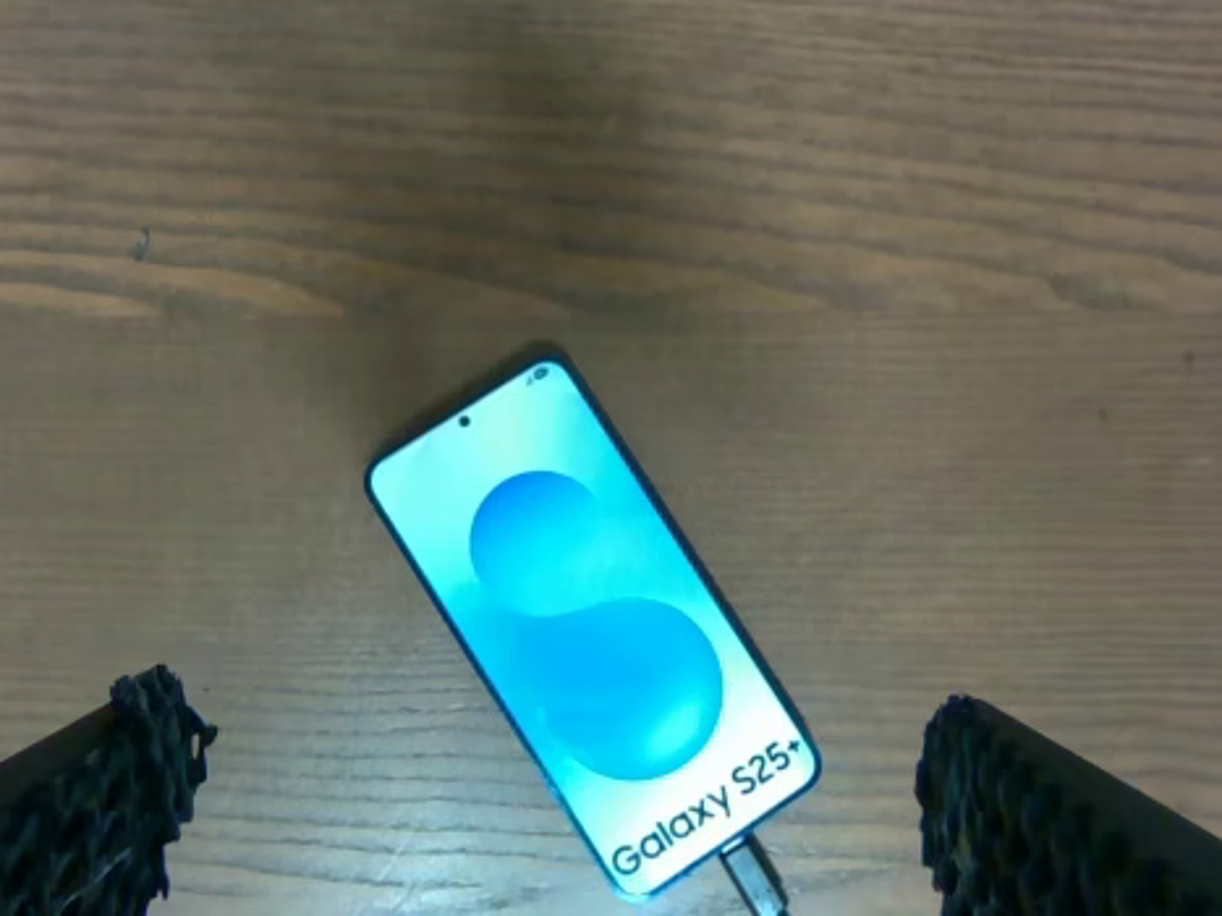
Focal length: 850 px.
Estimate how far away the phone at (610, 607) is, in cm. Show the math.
Physical size ≈ 7.4 cm
Edge pixels: (488, 686), (693, 555)
Size in pixels = √((693 − 488)² + (686 − 555)²) = 243 px
Depth = focal length × physical size / size in pixels = 850 × 7.4 / 243 = 25.9 cm
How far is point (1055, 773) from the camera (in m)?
0.07
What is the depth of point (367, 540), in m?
0.27
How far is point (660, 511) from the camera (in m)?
0.27
